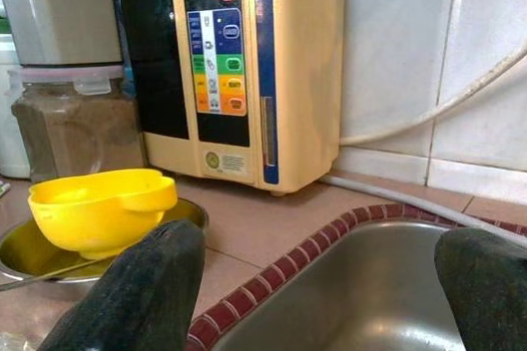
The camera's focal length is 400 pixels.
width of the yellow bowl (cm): 10.2
